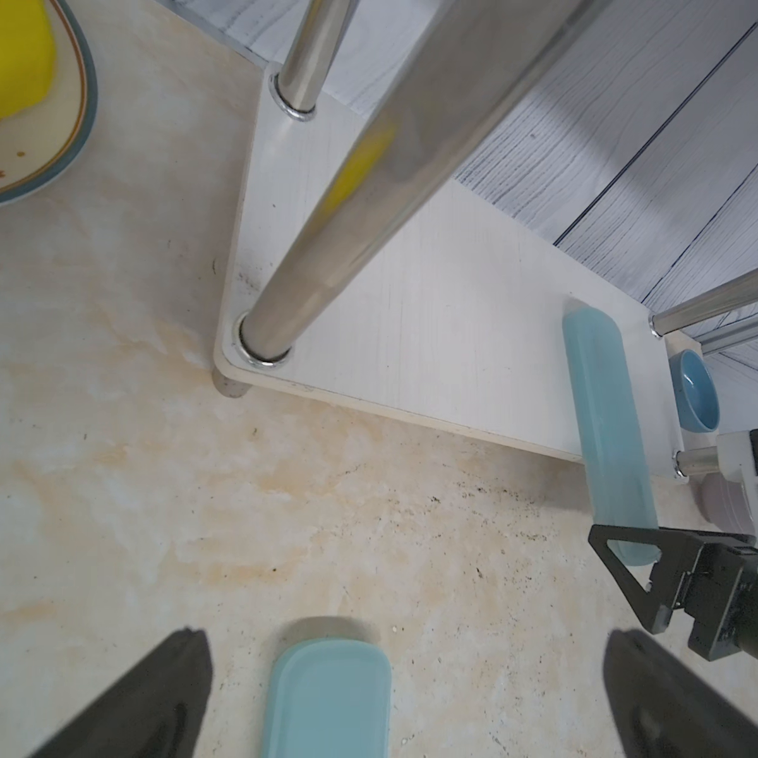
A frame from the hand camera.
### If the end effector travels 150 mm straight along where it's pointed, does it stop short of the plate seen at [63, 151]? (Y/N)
Y

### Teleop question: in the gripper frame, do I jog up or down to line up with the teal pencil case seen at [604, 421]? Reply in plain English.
You'd move down.

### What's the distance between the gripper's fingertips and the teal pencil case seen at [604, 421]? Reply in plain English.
roughly 322 mm

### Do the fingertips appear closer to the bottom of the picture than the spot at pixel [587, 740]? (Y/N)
N.

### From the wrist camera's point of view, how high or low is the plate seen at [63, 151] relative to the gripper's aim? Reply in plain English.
Estimate: 98 mm up.

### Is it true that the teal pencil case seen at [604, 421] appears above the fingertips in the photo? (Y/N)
Y.

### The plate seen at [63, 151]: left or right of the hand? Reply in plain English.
The answer is left.

